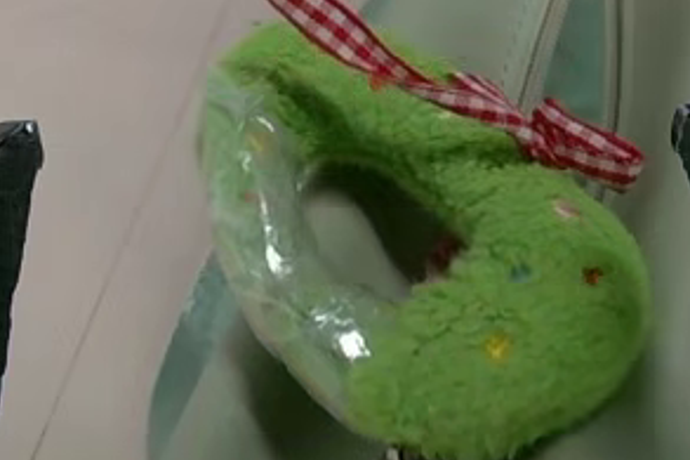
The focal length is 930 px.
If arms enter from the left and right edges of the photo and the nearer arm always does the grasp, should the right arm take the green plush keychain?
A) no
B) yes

B) yes

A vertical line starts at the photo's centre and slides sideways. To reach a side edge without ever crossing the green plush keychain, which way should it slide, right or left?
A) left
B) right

A) left

